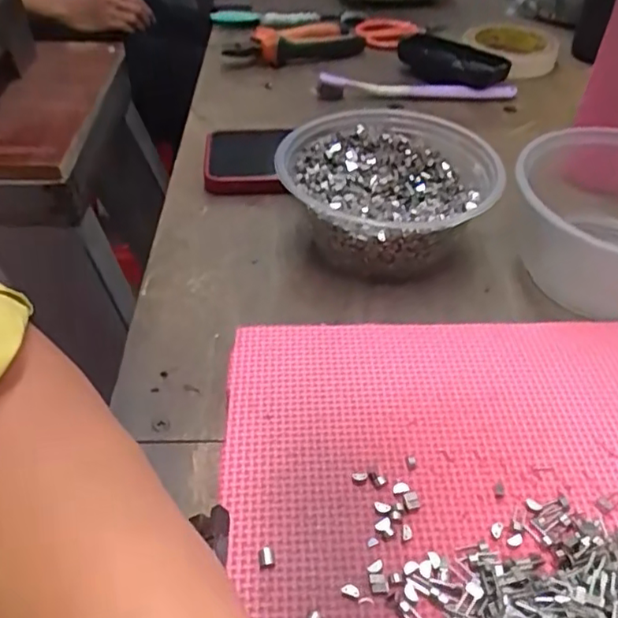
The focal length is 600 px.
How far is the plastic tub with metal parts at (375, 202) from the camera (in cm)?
40.3
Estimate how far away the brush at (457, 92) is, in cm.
58.5
